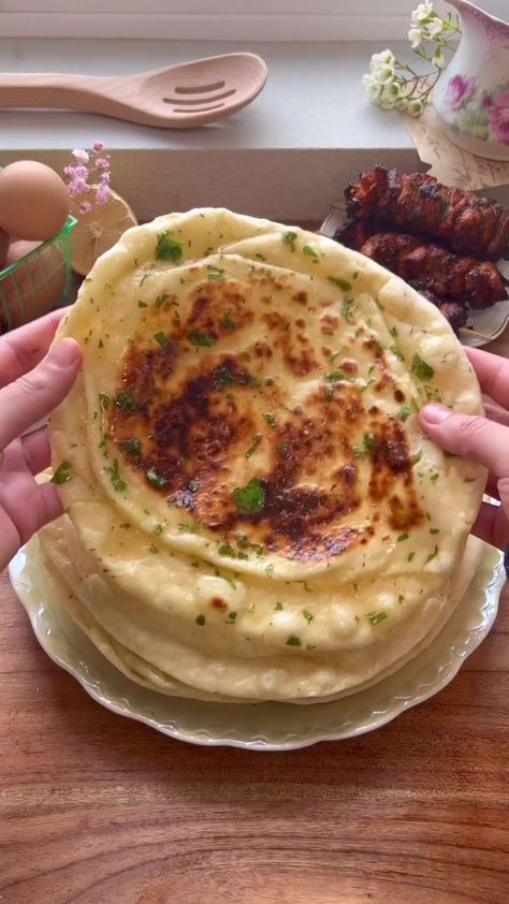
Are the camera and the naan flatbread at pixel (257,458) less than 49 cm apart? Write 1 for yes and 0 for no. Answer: 0
